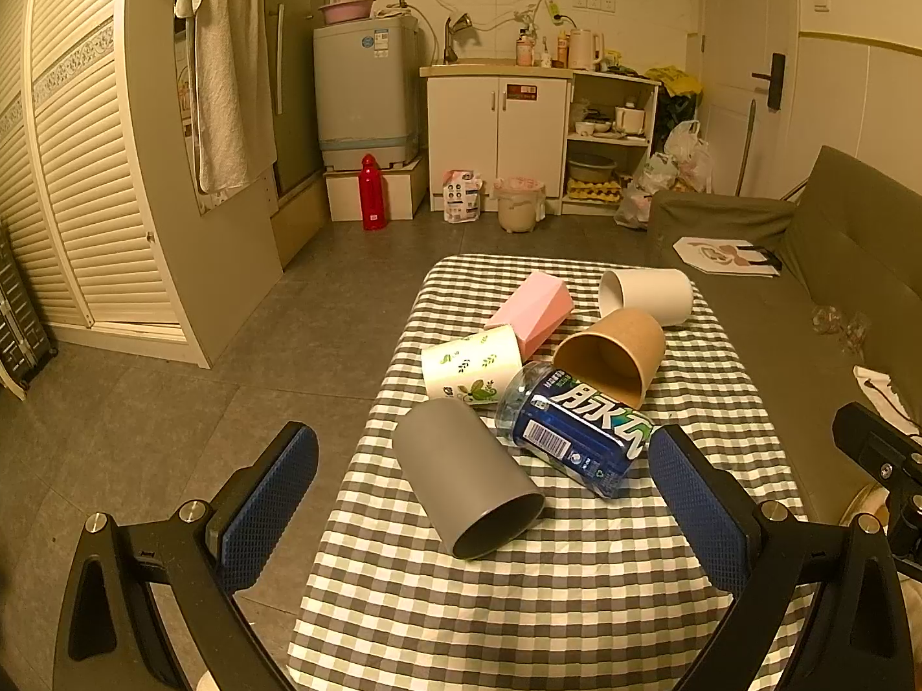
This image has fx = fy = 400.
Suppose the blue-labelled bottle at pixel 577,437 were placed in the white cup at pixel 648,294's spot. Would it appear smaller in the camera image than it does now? Yes
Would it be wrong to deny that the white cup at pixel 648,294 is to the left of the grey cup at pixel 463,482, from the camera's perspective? No
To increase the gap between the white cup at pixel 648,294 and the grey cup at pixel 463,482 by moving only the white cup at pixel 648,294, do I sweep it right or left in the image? Right
